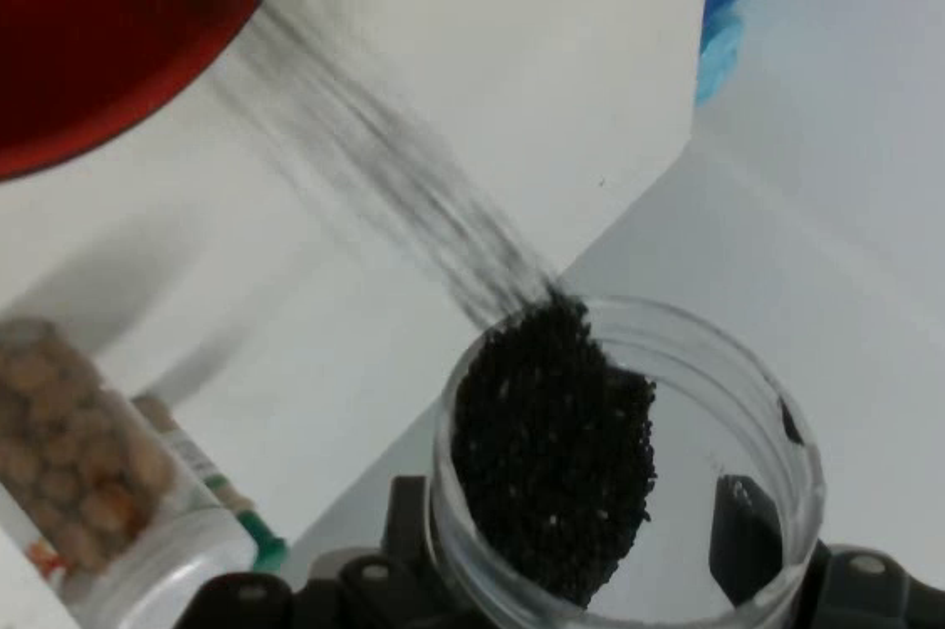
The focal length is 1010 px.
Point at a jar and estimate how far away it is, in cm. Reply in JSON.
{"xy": [114, 520], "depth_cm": 35.4}
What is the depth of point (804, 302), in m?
1.136
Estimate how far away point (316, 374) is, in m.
0.626
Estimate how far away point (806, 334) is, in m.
1.132
